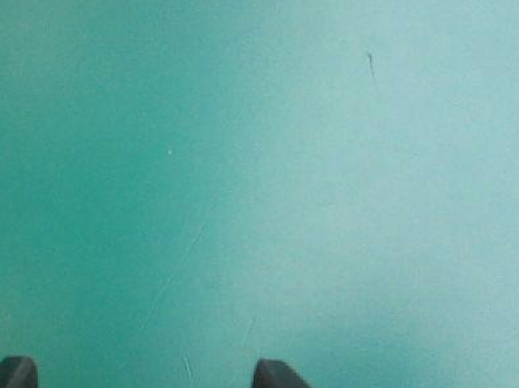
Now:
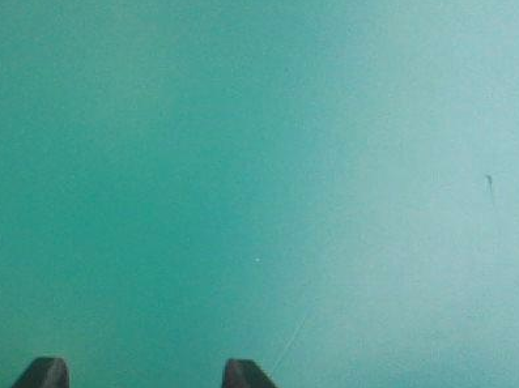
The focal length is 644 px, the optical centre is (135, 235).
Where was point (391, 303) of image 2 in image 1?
[292, 176]
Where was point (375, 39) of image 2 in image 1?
out of view
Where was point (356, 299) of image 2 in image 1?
[261, 175]
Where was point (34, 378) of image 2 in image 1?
on the gripper
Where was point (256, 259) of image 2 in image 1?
[171, 148]
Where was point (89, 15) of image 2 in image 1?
out of view
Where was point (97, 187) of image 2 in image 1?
[14, 94]
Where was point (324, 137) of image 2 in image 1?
[228, 29]
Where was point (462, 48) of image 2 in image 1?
out of view
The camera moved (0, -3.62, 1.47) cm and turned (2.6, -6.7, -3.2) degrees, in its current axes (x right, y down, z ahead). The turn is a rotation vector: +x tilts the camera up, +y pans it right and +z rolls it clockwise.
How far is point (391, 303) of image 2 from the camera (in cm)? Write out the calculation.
Match in image 1: (292, 176)
Lens distortion: small
With the camera's turn undone = (292, 176) rotated by (-2.6, 6.7, 3.2) degrees = (376, 215)
Parallax in y = 215 - 303 = -88 px
Pixels from centre = 215 - 235 = -20 px
Depth = (focal length * move down - pixels from centre * move ahead) / parallax = (644 * (-3.62) - (-20) * 1.47) / (-88) = (-2331.28 - (-29.4)) / (-88) = -2301.88 / (-88) = 26.2 cm
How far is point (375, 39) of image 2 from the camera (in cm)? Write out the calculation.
Match in image 1: out of view, so can't triangulate
Depth by eye ≈ 28.4 cm
